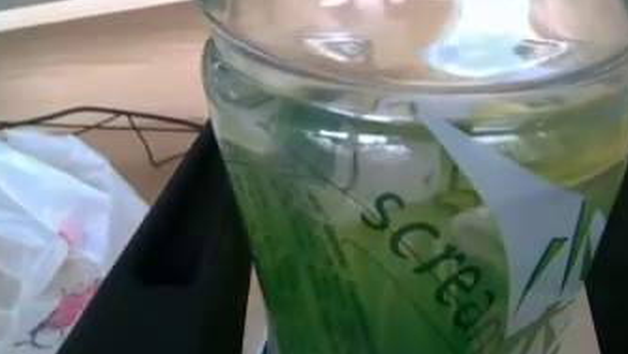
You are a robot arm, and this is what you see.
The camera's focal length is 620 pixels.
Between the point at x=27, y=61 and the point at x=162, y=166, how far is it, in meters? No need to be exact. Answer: Around 0.25 meters.
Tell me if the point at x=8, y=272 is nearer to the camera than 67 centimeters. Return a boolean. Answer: true
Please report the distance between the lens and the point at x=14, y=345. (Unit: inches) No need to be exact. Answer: 18 inches or so.
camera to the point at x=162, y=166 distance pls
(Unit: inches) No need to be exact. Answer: Depth: 25 inches.
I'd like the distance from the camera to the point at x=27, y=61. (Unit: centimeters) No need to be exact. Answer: Roughly 74 centimeters from the viewpoint.
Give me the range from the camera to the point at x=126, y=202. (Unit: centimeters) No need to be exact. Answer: Close to 39 centimeters.
